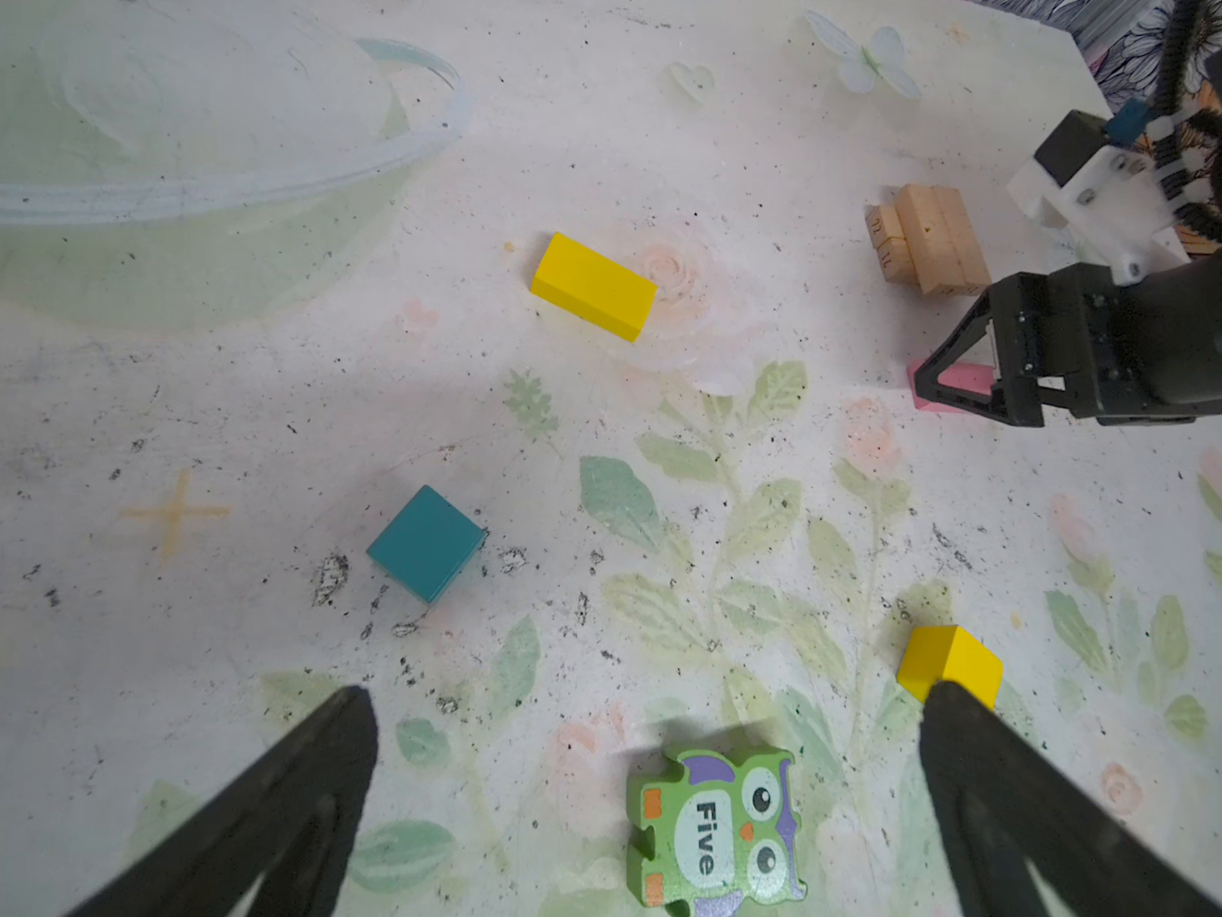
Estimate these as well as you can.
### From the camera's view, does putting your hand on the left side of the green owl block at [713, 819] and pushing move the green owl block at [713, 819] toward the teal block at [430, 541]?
no

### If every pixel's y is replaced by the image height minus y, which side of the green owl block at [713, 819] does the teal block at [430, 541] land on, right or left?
left

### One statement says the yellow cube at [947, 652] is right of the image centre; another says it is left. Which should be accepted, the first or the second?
the first

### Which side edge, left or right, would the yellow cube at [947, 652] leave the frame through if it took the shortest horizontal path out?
right

